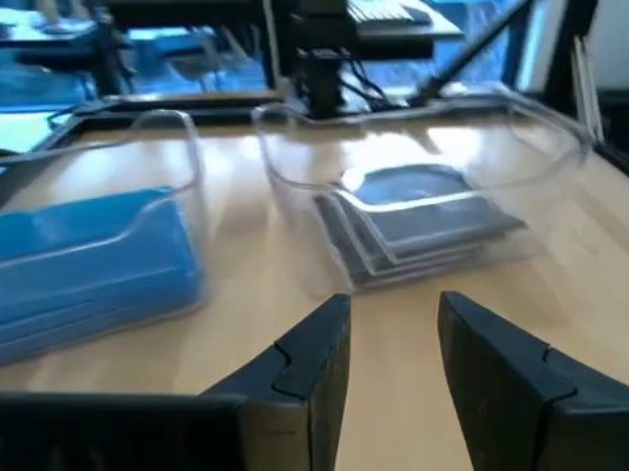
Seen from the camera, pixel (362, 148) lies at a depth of 58.7 cm.
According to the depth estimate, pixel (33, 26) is 186.0 cm from the camera.
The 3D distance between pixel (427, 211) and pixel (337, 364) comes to 29.8 cm.
